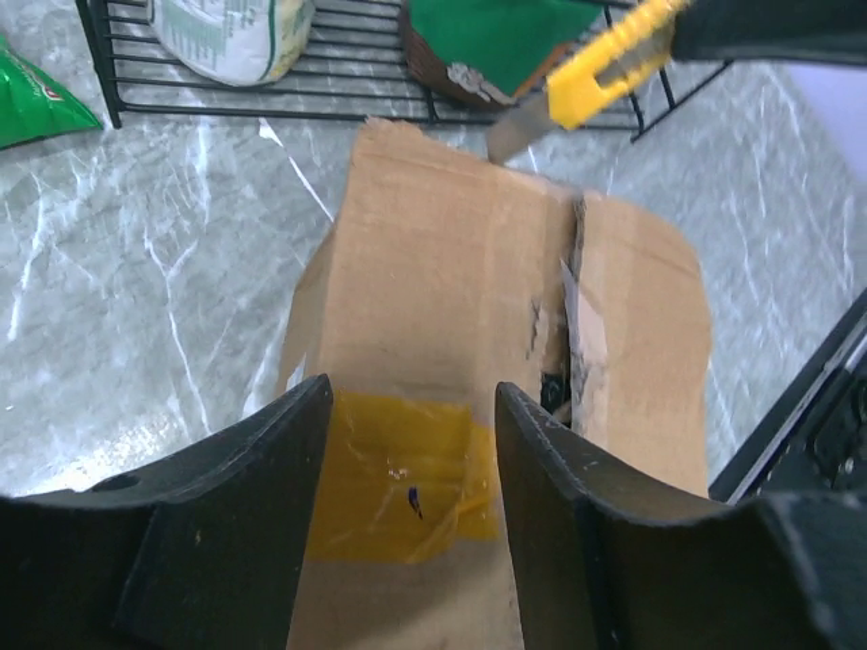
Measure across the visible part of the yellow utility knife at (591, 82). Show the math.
Real size ≈ 2.0 cm
Edge pixels: (572, 58), (609, 105)
Size in the image = √((609 − 572)² + (105 − 58)²) = 60 px
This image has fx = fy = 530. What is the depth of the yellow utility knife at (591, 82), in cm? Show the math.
Depth = focal length × real size ÷ size in the image = 530 × 2.0 ÷ 60 = 17.7 cm
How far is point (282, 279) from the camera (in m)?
0.34
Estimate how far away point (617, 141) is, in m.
0.49
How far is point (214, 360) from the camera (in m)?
0.32
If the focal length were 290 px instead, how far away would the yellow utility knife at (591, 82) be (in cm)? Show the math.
Depth = focal length × real size ÷ size in the image = 290 × 2.0 ÷ 60 = 9.7 cm
